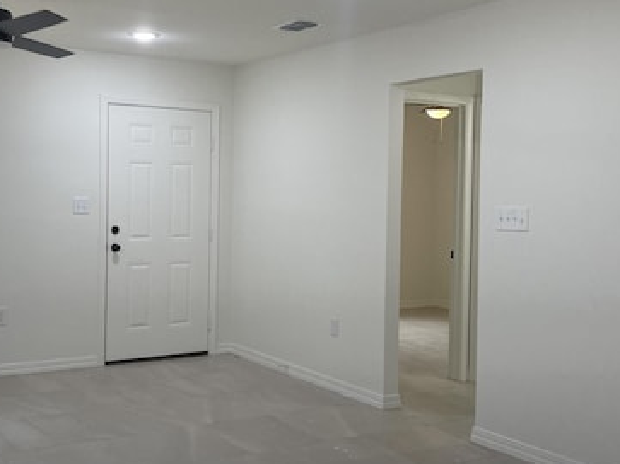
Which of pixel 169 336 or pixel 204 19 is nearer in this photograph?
pixel 204 19

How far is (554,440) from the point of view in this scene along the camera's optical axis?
3905 millimetres

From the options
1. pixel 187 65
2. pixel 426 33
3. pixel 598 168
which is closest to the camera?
pixel 598 168

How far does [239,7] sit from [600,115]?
1.96 metres

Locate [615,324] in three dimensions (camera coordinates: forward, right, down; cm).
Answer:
(363, 138, 42)

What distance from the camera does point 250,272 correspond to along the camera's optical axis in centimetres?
618

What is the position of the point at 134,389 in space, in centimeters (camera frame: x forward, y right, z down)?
(514, -119, 107)

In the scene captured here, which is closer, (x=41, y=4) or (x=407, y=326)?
(x=41, y=4)

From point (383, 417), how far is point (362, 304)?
74 cm

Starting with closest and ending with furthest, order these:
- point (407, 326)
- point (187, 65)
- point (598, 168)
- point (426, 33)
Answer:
point (598, 168) < point (426, 33) < point (187, 65) < point (407, 326)

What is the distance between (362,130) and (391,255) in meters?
0.84

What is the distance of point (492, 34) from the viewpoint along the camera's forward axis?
415 centimetres

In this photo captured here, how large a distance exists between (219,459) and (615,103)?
2.54 metres

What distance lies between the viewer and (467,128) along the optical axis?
18.4ft

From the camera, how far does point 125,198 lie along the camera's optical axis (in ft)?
19.2

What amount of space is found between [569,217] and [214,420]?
2.27m

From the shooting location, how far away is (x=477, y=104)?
5.60 metres

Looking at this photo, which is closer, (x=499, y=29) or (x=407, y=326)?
(x=499, y=29)

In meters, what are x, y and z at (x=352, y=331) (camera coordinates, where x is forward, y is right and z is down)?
(5.14, 0.28, 0.66)

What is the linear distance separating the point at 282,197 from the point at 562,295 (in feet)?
8.15

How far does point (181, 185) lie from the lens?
613 cm

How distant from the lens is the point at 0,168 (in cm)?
528

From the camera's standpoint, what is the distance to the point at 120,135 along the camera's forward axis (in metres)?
5.79
